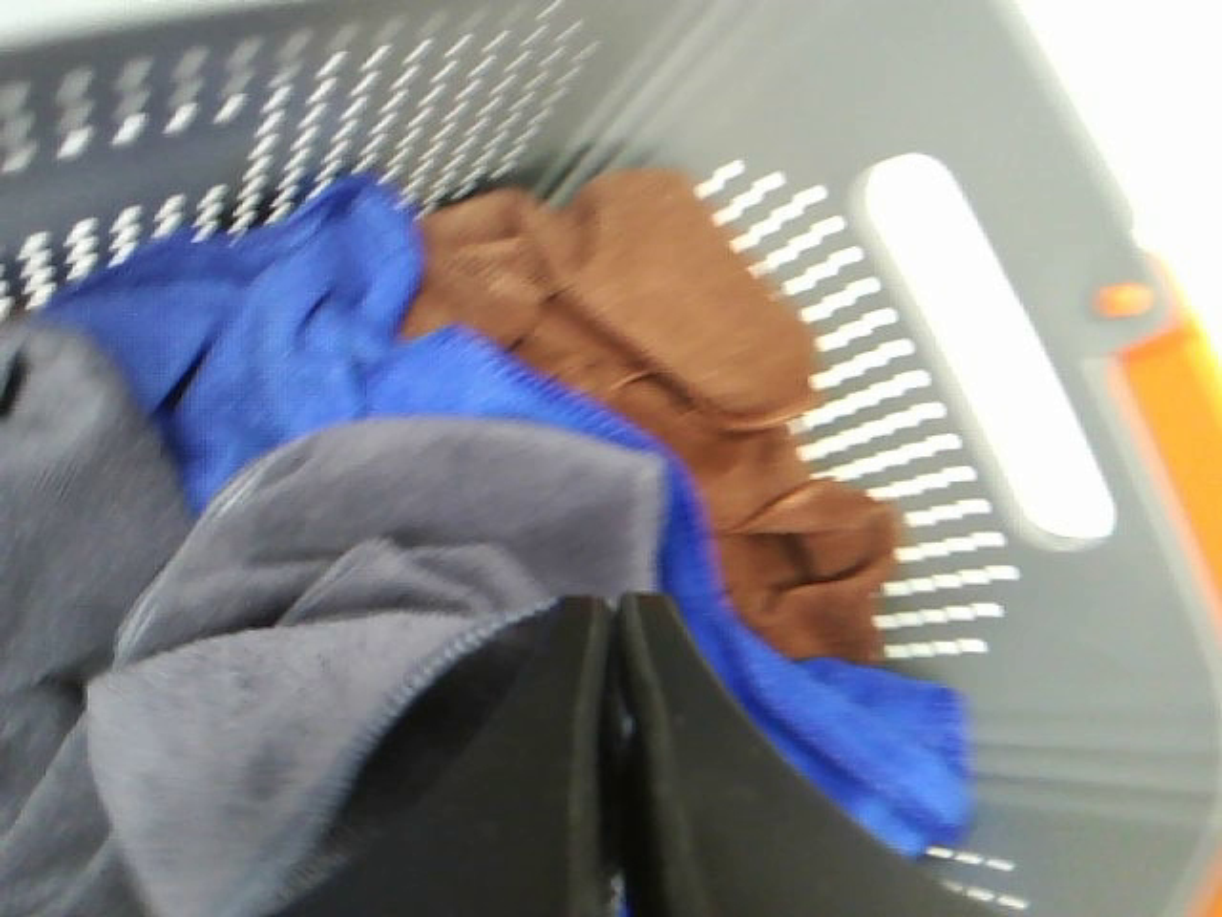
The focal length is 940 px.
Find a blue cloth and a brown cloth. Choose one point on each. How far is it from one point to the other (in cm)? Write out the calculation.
Blue cloth: at (252, 342), depth ≈ 24.3 cm
Brown cloth: at (617, 291), depth ≈ 28.4 cm
Gap in the image plane ≈ 9.6 cm
Depth gap = 28.4 − 24.3 = 4.1 cm
Total distance = √(gap in the image plane² + depth gap²) = √(9.6² + 4.1²) = 10.4 cm
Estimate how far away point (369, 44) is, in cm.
20.1
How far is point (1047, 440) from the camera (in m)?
0.25
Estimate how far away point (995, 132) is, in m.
0.23
